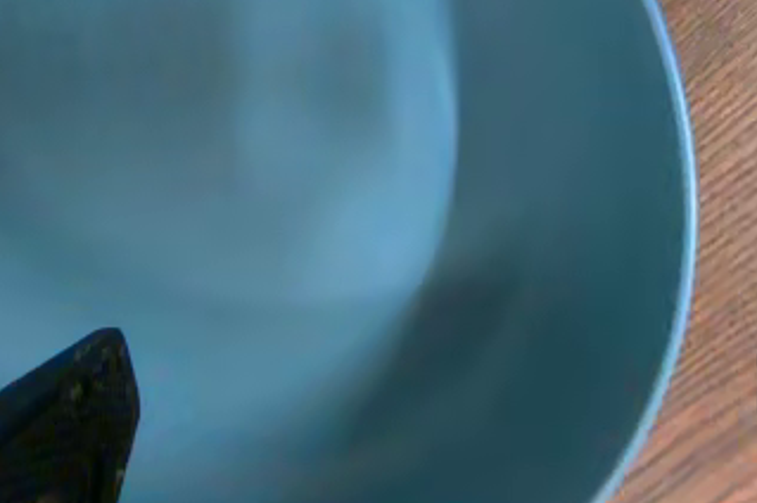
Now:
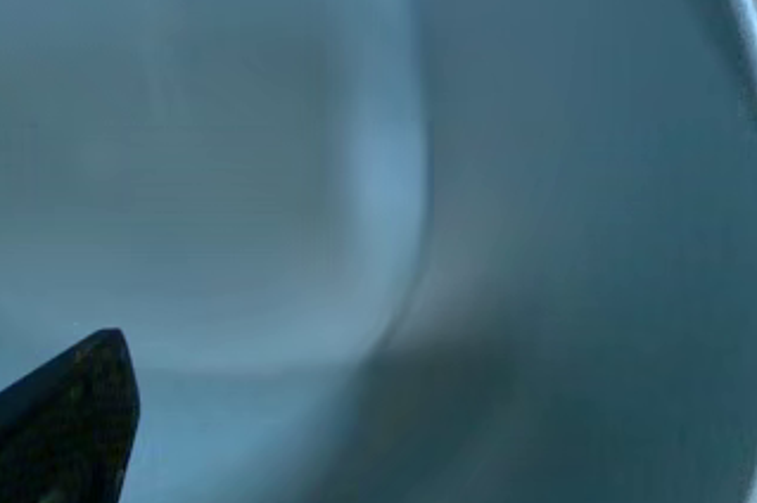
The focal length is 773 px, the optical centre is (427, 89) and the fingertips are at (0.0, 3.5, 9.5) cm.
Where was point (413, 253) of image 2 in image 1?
[448, 199]
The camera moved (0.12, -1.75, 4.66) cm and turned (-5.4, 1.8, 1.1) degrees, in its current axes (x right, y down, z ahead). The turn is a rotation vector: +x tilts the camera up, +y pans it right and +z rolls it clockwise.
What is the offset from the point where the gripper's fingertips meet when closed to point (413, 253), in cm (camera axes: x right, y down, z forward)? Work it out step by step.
Same point in image 1: (448, 199)
Lens distortion: small
Corrected for the turn = (448, 199) rotated by (5.4, -1.8, -1.1) degrees = (425, 125)
Shift in y = 125 - 253 = -128 px
Pixels from centre = 125 - 89 = 36 px
Depth = (focal length * move down - pixels from centre * move ahead) / shift = (773 * (-1.75) - 36 * 4.66) / (-128) = (-1352.75 - 167.76) / (-128) = -1520.51 / (-128) = 11.9 cm
Right of the camera = (x - centre x) * depth / focal length = (413 - 427) * 11.9 / 773 = -0.2 cm
Down from the camera = (y - centre y) * depth / focal length = (253 - 89) * 11.9 / 773 = 2.5 cm
Offset = (right, down, depth) - fingertips = (-0.2, 2.5, 11.9) - (0.0, 3.5, 9.5) = (-0.2, -1.0, 2.4) cm
If I closed now, would that point be between the fingertips? no
